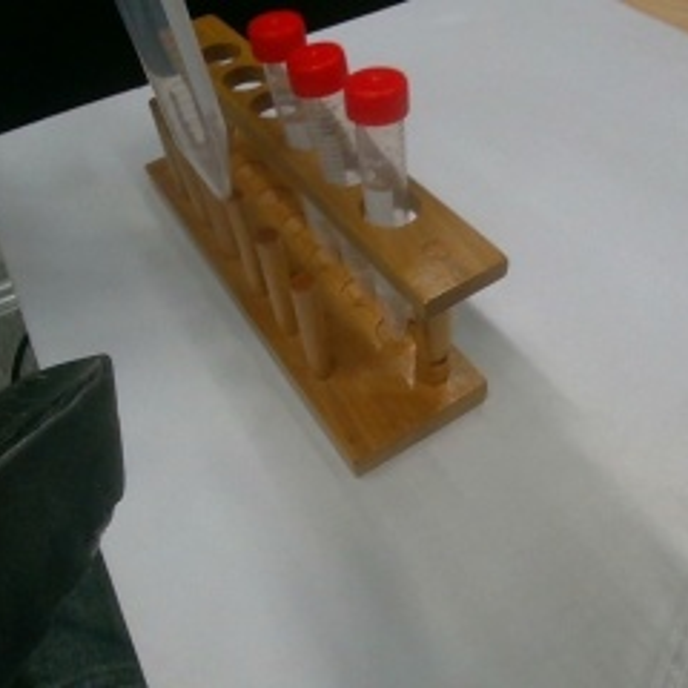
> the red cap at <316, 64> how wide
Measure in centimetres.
I'd estimate 1.9 centimeters.
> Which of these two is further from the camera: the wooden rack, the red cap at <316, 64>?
It's the wooden rack.
